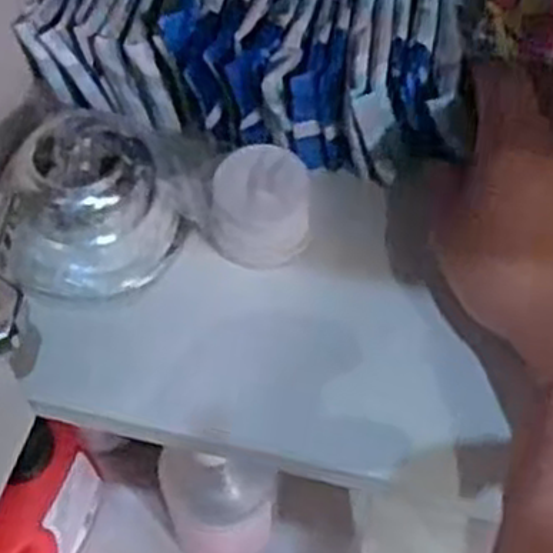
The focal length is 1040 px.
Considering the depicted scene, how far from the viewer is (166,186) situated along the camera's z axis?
1.697 ft

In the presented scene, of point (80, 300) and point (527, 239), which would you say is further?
point (80, 300)

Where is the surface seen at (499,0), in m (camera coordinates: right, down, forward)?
(0.120, -0.148, 0.554)

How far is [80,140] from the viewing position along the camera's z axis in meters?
0.48

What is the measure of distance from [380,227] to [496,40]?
0.12m

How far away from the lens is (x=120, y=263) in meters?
0.51

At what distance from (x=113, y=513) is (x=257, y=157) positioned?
0.39m

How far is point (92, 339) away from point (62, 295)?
2.7cm

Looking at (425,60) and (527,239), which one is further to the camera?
(425,60)

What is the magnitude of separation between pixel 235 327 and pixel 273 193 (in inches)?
2.67

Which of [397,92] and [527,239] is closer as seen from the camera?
[527,239]

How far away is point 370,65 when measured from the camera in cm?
49.6

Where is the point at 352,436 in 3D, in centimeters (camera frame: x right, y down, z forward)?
(3.4, 7.1, 47.0)

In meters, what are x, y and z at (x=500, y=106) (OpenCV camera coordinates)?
(0.101, -0.076, 0.466)

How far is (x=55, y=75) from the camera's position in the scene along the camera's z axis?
21.21 inches

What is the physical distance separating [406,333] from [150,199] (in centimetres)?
14.0

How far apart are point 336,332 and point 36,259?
0.483 ft

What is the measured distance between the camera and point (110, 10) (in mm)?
520

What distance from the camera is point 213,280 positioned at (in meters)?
0.51

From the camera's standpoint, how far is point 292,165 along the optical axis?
488 millimetres

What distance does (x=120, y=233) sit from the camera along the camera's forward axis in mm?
502
